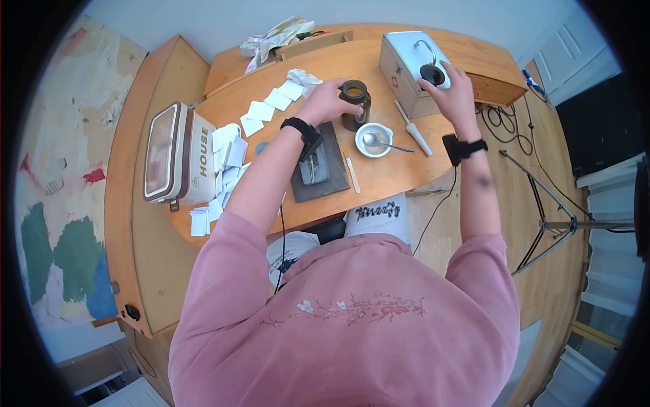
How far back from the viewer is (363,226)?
643 mm

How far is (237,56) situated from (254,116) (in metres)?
0.66

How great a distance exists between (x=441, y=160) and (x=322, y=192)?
13.89 inches

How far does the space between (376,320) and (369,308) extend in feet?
0.11

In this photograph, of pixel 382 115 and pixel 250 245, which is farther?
pixel 382 115

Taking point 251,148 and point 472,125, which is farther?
point 251,148

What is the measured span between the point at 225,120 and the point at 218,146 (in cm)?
11.7

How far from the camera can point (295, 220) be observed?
0.56 metres

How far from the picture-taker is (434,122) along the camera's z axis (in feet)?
1.78

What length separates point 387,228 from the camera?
0.62m

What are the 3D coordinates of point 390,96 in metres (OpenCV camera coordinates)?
(0.175, -0.341, 0.553)

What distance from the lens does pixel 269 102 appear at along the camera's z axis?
586 mm

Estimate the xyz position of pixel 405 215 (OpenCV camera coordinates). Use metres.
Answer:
(0.233, 0.023, 0.650)

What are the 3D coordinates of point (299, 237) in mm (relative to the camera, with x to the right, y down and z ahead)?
(-116, 98, 698)

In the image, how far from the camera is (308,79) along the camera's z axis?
563mm

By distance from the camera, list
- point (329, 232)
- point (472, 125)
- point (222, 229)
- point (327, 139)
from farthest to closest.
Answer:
point (329, 232)
point (327, 139)
point (472, 125)
point (222, 229)

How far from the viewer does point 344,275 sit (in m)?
0.40

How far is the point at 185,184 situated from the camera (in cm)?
44.7

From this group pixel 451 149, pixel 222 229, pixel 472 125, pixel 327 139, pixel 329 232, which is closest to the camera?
pixel 222 229

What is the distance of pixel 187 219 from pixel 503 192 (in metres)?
1.72

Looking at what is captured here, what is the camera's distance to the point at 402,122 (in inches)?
21.57

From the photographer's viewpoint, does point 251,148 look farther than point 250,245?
Yes

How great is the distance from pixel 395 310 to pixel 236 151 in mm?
564
